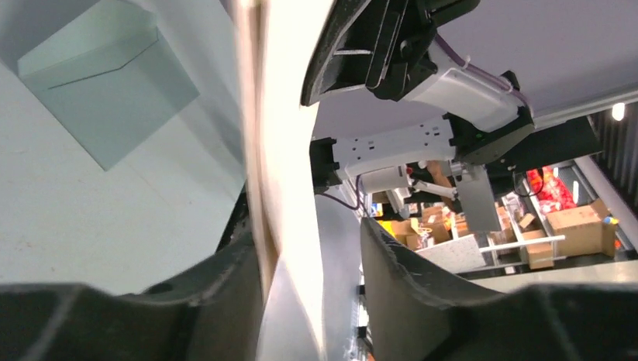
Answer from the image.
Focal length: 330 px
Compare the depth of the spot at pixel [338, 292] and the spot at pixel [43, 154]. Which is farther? the spot at pixel [338, 292]
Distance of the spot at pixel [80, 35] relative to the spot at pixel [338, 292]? 692 mm
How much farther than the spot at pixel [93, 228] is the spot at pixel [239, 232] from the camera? 199 mm
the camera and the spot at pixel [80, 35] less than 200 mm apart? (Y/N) N
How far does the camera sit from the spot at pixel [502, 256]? 3978 mm
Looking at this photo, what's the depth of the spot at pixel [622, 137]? 3605 mm
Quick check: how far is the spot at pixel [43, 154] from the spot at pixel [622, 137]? 4884 mm
